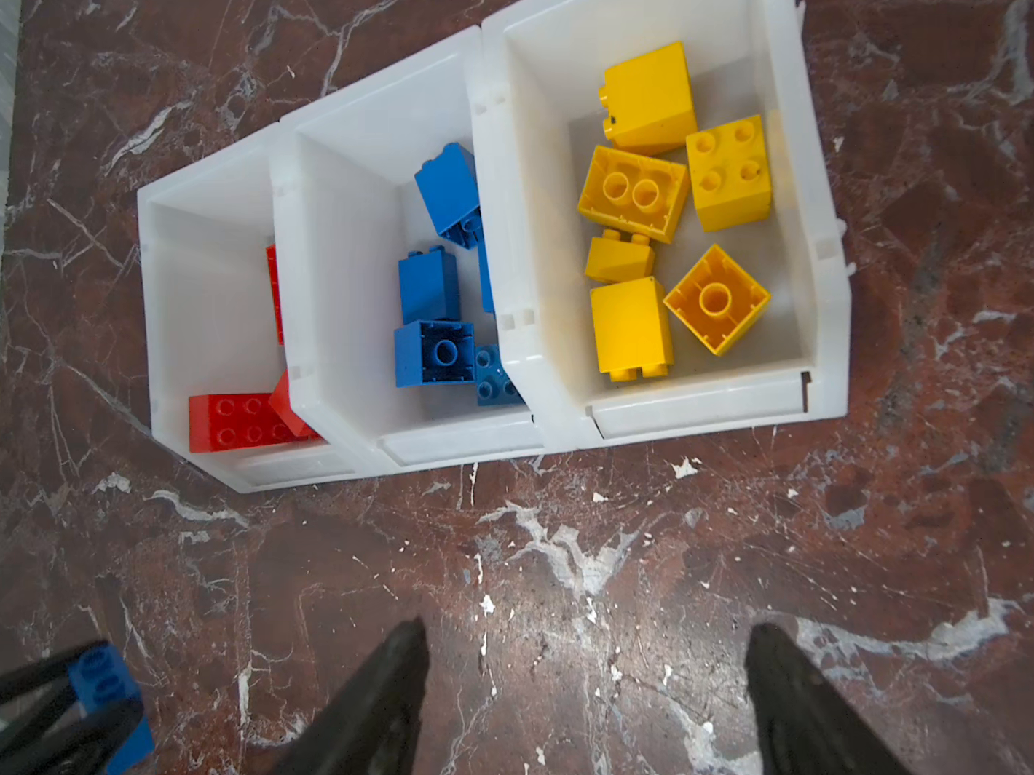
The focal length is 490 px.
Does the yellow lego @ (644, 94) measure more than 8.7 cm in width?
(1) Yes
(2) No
(2)
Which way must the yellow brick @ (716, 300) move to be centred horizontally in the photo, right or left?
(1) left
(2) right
(1)
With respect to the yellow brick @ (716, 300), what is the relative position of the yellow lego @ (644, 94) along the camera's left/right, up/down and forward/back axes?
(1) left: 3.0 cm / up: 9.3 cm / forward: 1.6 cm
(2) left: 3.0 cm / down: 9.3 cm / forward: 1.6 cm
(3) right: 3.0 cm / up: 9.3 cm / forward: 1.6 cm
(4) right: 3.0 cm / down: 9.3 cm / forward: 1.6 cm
(1)
